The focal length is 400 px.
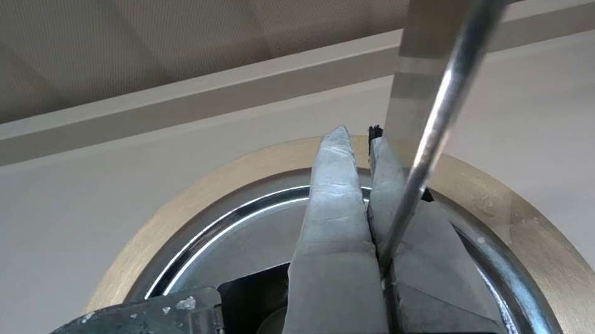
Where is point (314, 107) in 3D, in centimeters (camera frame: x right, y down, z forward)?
(1.3, -4.2, 27.7)

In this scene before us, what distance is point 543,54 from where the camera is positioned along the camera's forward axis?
26.1cm

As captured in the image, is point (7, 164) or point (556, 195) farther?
point (7, 164)

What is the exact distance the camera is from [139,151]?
285 millimetres

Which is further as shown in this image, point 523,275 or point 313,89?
point 313,89

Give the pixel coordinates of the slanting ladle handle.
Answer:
(429, 138)

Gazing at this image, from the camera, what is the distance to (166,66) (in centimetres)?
27.3

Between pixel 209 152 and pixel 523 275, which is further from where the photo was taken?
pixel 209 152

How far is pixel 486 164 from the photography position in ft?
0.754

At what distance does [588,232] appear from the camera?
0.654 ft

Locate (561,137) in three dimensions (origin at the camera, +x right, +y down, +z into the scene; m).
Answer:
(0.160, -0.018, 0.228)

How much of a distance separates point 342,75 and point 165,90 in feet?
0.392

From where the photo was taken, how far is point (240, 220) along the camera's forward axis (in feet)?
0.783

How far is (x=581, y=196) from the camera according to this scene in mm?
208

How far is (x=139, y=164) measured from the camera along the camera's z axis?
0.918 feet

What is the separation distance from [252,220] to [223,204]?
0.069 ft

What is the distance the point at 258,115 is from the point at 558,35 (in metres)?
0.216
